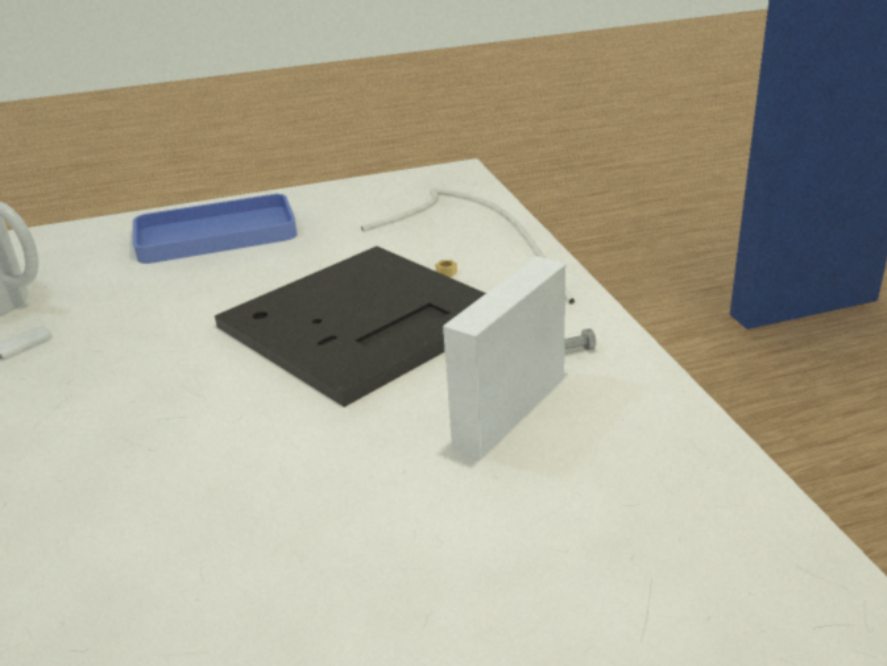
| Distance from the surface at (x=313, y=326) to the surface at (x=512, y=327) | 19.7 centimeters |
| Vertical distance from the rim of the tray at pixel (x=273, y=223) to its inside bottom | 1.3 centimeters |
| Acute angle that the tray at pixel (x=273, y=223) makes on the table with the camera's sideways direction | 16° |
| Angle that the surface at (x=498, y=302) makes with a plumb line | 90° |
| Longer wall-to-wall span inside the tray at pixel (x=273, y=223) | 13.8 centimeters |
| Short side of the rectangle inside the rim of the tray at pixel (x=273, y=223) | 7.4 centimeters |
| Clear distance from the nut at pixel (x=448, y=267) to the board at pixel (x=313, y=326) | 0.8 centimeters |
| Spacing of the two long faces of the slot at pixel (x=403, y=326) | 2.4 centimeters |
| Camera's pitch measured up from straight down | 59° |
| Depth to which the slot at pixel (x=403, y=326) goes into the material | 0.3 centimeters |
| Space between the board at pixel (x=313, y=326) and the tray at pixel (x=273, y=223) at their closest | 9.0 centimeters |
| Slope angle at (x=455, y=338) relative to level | 89° |
